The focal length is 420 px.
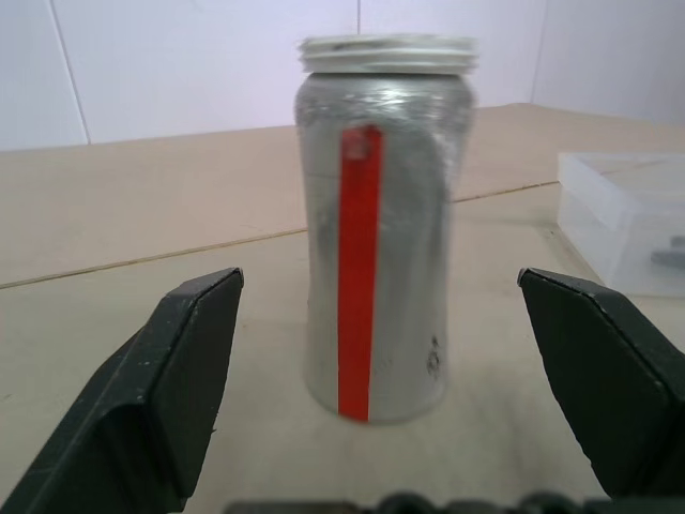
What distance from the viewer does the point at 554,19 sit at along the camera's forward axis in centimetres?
80.7

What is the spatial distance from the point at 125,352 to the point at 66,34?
60.9 centimetres

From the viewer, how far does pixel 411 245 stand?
0.113 m

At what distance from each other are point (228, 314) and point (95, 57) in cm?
58.8

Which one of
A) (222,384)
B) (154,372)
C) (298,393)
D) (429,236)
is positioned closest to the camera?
(154,372)

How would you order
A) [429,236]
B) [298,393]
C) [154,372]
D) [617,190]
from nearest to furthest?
[154,372] < [429,236] < [298,393] < [617,190]

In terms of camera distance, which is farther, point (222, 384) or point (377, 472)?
point (377, 472)

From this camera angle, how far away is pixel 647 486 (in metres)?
0.064

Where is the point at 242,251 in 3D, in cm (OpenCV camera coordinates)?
(-6.6, -0.4, 26.9)

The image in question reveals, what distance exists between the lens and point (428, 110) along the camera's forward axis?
9.9 centimetres

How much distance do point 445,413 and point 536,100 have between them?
88.2 cm

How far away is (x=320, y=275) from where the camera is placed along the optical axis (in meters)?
0.125

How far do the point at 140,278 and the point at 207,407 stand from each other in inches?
7.45

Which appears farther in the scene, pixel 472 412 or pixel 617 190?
pixel 617 190

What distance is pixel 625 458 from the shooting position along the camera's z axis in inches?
2.60

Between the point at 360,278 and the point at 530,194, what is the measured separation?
0.286 meters

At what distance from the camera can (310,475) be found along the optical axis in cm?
12.5

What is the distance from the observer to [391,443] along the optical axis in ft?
0.447

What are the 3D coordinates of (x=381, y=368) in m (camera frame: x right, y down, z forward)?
(0.011, 0.034, 0.130)

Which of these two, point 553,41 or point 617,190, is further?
point 553,41

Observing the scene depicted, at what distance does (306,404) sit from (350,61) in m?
0.112

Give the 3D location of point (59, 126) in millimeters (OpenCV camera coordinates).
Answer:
(-372, -169, 538)

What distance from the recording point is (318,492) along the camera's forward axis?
0.121 meters
